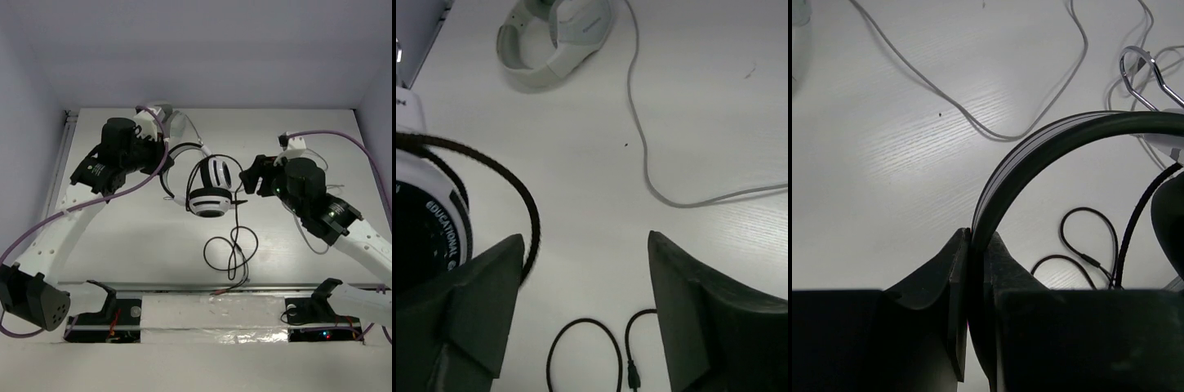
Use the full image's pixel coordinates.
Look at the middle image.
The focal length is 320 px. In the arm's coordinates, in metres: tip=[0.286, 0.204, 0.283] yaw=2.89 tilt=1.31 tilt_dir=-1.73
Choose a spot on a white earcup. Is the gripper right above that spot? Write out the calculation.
White earcup: at (584, 21)
Spot straight below the gripper: (670, 299)
Gap right in the image ≈ -0.069 m
Gap up in the image ≈ 0.383 m
Image right, in the arm's axes = (cos(yaw), sin(yaw)) = (cos(2.89), sin(2.89)) = (-0.969, 0.249)
Image up, in the arm's axes = (-sin(yaw), cos(yaw)) = (-0.249, -0.969)
Move = gap right × image right + gap up × image up = -0.069 × (-0.969, 0.249) + 0.383 × (-0.249, -0.969) = (-0.029, -0.388) m
Goal = tip + move = (0.286, 0.204) + (-0.029, -0.388) = (0.257, -0.184) m
Distance to move = √((-0.029)² + (-0.388)²) = 0.389 m
Lined up (within 0.02 m)? 0.389 ≥ 0.02, so no
